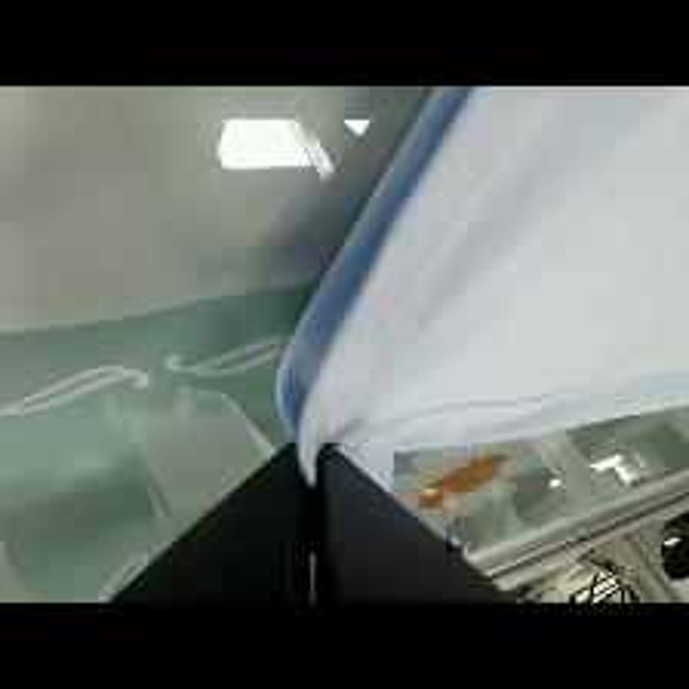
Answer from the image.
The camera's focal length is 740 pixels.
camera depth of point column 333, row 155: 117 millimeters
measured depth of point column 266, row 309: 143 millimeters
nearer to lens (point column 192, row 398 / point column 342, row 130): Point column 342, row 130
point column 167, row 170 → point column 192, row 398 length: 63 millimeters
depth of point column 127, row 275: 120 millimeters
